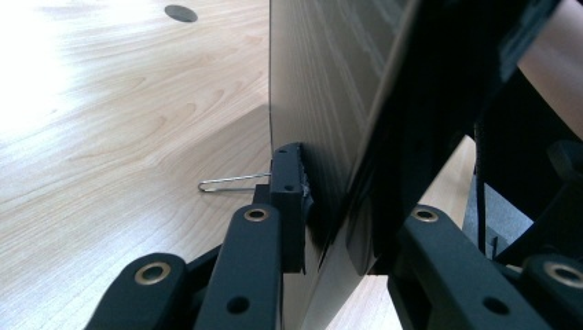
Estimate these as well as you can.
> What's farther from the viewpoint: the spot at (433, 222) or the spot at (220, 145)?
The spot at (220, 145)
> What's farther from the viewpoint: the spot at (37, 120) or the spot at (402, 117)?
The spot at (37, 120)
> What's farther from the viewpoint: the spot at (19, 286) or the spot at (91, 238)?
The spot at (91, 238)
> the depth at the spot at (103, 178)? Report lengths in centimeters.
25.4 centimetres
